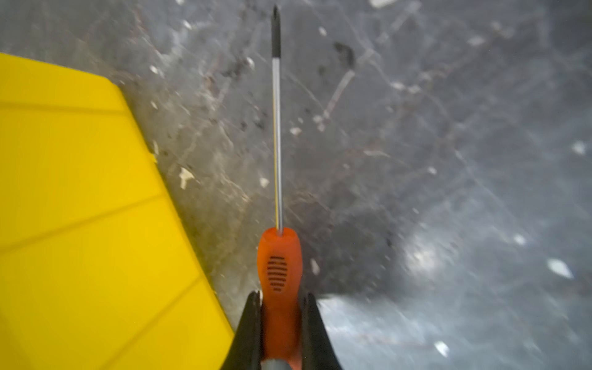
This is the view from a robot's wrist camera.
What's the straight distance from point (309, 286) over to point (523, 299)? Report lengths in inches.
Around 3.2 inches, point to point.

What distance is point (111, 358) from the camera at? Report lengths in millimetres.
I'd estimate 71 millimetres.

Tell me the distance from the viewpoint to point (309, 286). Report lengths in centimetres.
That's 10.2 centimetres.

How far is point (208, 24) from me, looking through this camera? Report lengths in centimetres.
It's roughly 8.9 centimetres from the lens.

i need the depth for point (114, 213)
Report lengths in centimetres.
Around 8.6 centimetres.

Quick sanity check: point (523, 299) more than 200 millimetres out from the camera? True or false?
False.

